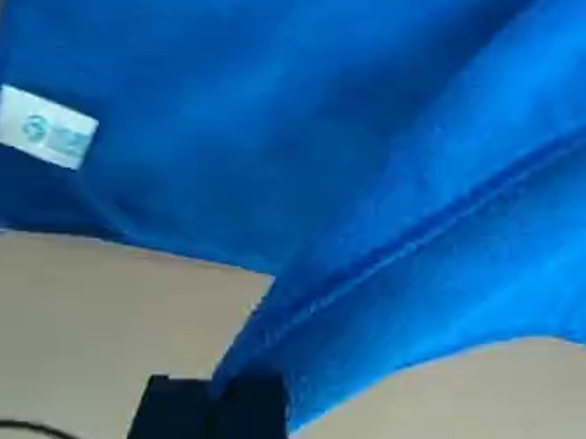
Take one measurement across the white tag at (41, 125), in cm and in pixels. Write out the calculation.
Physical size ≈ 2.1 cm
Edges: (30, 153), (51, 101)
Size in the image = √((51 - 30)² + (153 - 101)²) = 56 px
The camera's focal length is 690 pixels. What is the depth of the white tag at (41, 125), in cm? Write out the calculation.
Depth = focal length × physical size / size in the image = 690 × 2.1 / 56 = 25.9 cm
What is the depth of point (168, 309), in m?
0.307
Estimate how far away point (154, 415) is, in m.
0.125
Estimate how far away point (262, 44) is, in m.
0.242
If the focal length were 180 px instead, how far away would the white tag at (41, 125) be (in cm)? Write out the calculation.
Depth = focal length × physical size / size in the image = 180 × 2.1 / 56 = 6.8 cm
